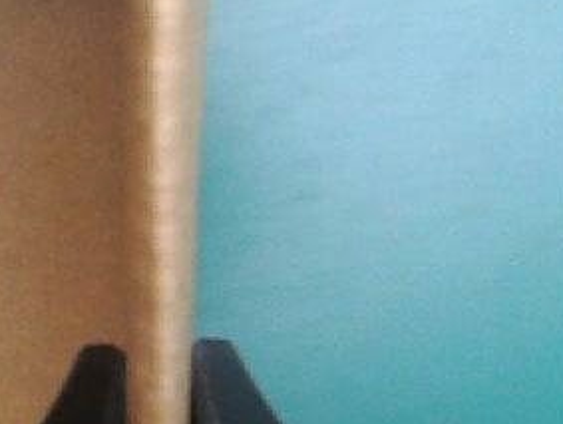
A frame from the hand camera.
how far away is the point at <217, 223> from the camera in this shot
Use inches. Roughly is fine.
Approximately 9 in.
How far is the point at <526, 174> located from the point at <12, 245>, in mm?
About 126 mm apart.
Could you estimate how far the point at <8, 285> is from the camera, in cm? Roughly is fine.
Around 18 cm.
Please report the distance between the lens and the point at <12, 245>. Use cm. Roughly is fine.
Roughly 18 cm from the viewpoint.
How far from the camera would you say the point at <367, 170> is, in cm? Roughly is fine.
The depth is 24 cm.
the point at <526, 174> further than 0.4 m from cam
no
